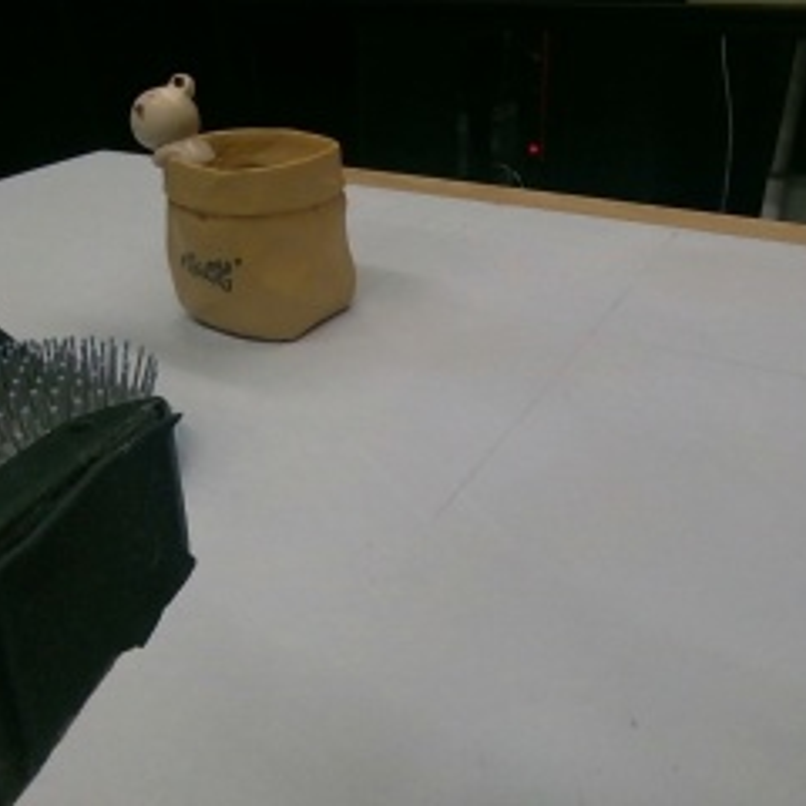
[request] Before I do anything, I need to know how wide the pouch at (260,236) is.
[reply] 7.9 cm
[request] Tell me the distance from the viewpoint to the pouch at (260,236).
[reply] 29.9 cm
